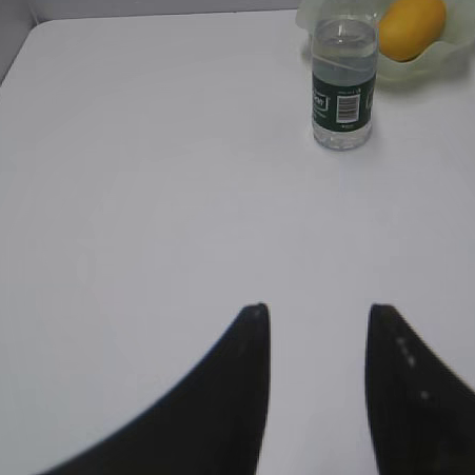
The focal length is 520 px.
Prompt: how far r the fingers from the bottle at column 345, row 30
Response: around 348 mm

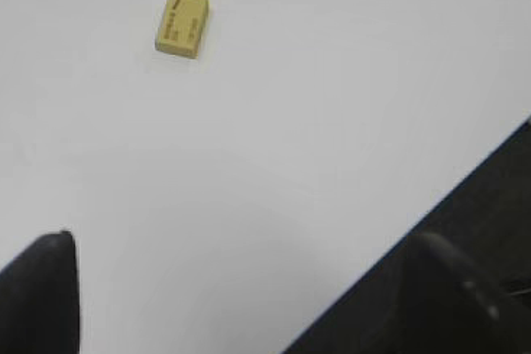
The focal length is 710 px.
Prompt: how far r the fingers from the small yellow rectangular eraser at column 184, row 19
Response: around 254 mm

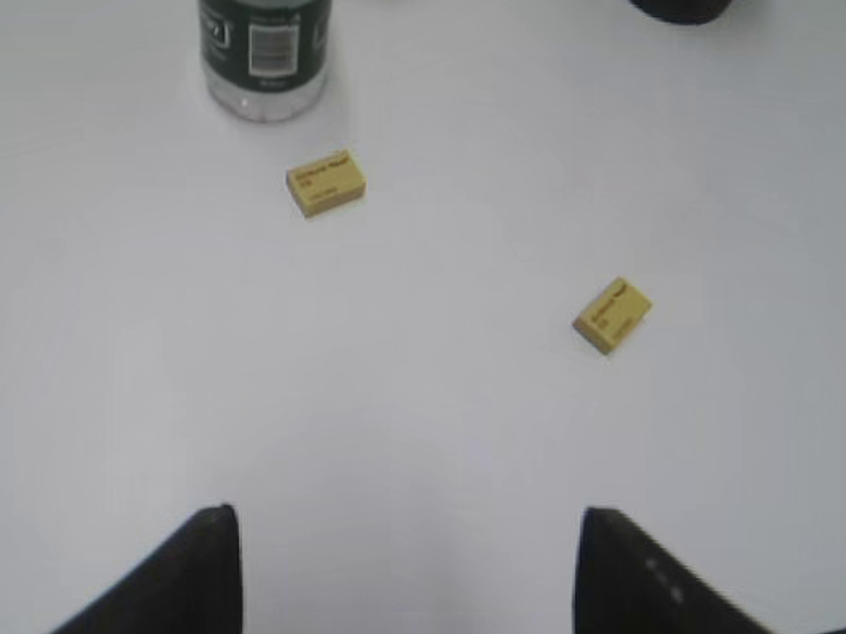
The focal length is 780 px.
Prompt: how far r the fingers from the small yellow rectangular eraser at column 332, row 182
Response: around 267 mm

